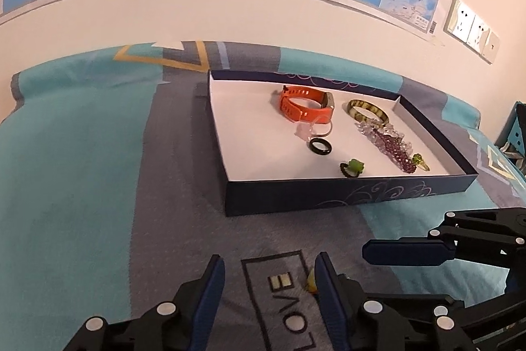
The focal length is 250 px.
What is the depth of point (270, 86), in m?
0.286
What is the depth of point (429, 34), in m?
0.349
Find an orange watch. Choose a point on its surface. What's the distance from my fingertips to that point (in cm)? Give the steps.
Where the fingertips would meet: at (269, 261), depth ~ 13.1 cm
Orange watch: at (295, 112), depth ~ 24.9 cm
Ahead = object depth - fingertip depth = 24.9 - 13.1 = 11.8 cm
Right of the fingertips ~ 2.7 cm
Down from the fingertips ~ -12.0 cm
Straight-line distance = sqrt(ahead**2 + right**2 + down**2) = sqrt(11.8**2 + 2.7**2 + (-12.0)**2) = 17.0 cm
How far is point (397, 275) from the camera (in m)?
0.155
